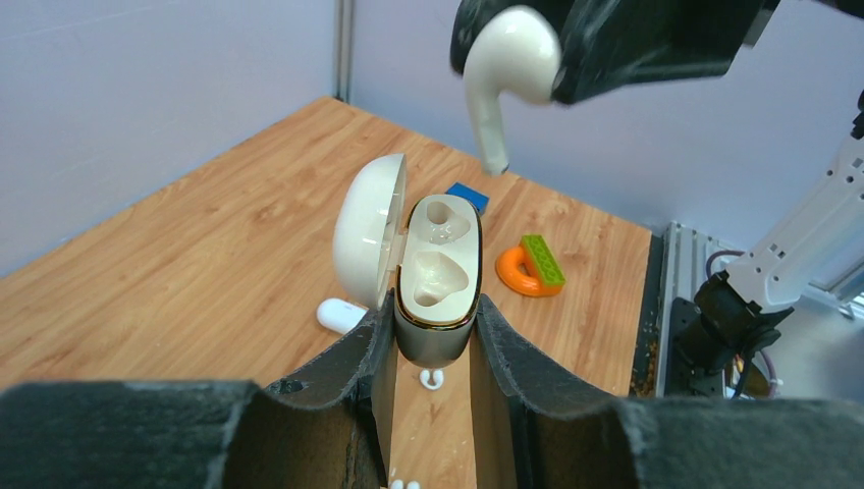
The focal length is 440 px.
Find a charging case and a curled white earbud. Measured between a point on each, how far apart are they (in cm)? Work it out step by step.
Charging case: pixel (430, 250), depth ~ 12.2 cm
Curled white earbud: pixel (514, 55), depth ~ 7.3 cm
Gap in the image plane ~ 3.6 cm
Depth gap = 12.2 - 7.3 = 4.9 cm
Distance = sqrt(gap in the image plane**2 + depth gap**2) = sqrt(3.6**2 + 4.9**2) = 6.1 cm
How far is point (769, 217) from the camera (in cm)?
75.5
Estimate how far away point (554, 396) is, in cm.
7.0
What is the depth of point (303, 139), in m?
0.798
